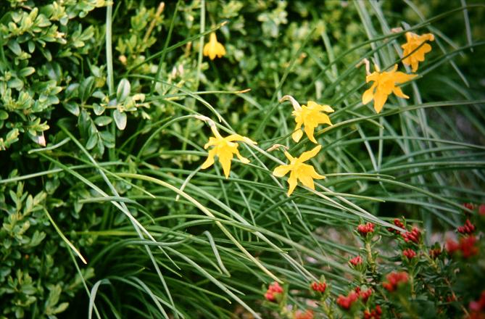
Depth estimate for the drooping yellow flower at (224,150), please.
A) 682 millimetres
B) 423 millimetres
B)
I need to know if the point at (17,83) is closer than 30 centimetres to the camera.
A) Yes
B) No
B)
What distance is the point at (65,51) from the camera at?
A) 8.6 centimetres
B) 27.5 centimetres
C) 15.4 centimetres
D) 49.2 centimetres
D)
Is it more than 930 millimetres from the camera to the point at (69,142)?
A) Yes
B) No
B)
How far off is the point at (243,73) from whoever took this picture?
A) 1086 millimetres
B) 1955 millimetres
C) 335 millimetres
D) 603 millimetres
D)
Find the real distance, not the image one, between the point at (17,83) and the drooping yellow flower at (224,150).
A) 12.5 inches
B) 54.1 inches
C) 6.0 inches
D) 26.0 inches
C)
